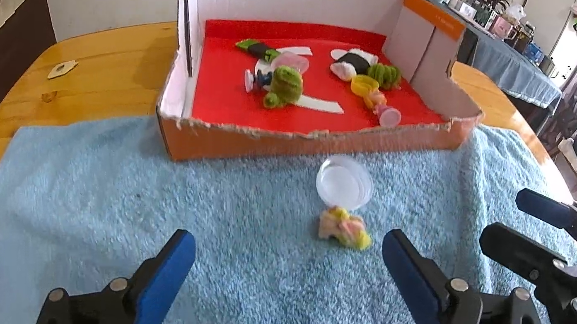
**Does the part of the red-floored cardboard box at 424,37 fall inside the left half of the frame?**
No.

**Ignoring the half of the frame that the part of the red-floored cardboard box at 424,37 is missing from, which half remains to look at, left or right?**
Right.

